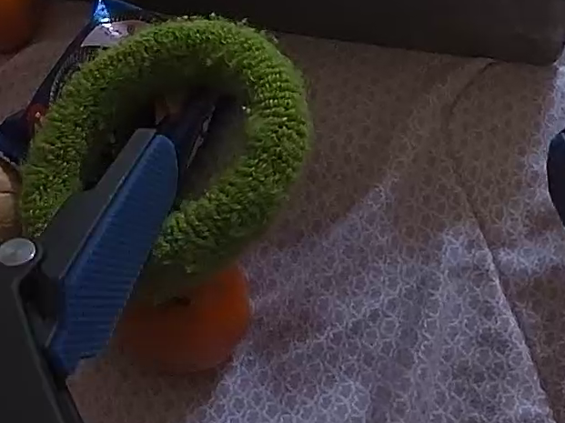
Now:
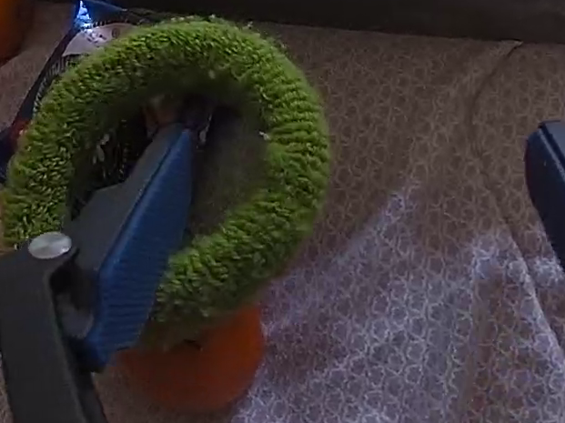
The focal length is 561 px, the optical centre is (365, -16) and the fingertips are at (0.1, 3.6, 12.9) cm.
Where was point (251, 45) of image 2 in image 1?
[243, 36]
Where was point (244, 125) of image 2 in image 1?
[234, 108]
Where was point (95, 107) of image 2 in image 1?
[108, 93]
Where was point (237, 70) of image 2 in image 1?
[229, 57]
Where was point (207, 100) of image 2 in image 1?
[211, 90]
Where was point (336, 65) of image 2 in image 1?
[327, 71]
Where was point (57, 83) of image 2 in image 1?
[76, 71]
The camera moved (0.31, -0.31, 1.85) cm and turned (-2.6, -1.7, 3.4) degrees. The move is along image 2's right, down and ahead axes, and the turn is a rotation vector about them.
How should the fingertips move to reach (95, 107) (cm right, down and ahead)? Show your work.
In image 1: (108, 93)
Lens distortion: too large to triangulate
Depth by eye: about 11.4 cm
Right of the camera: about -6.1 cm
Down from the camera: about 2.8 cm
Offset = (right, down, depth) - fingertips = (-6.1, 2.8, 11.4) - (0.1, 3.6, 12.9) = (-6.2, -0.8, -1.5) cm
Would the fingertips close on that exact spot? no
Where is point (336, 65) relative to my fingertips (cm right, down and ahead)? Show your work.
In image 1: (327, 71)
Lens distortion: small
Without the rotation = (327, 71) rotated by (2.6, 1.7, -3.4) degrees = (348, 47)
Parallax in y = 47 - 65 = -18 px
Pixels from centre = 47 - (-16) = 63 px
Depth = (focal length * move down - pixels from centre * move ahead) / parallax = (561 * (-0.31) - 63 * 1.85) / (-18) = (-173.91 - 116.55) / (-18) = -290.46 / (-18) = 16.1 cm
Right of the camera = (x - centre x) * depth / focal length = (336 - 365) * 16.1 / 561 = -0.8 cm
Down from the camera = (y - centre y) * depth / focal length = (65 - (-16)) * 16.1 / 561 = 2.3 cm
Offset = (right, down, depth) - fingertips = (-0.8, 2.3, 16.1) - (0.1, 3.6, 12.9) = (-0.9, -1.3, 3.2) cm
Would the fingertips close on that exact spot? no
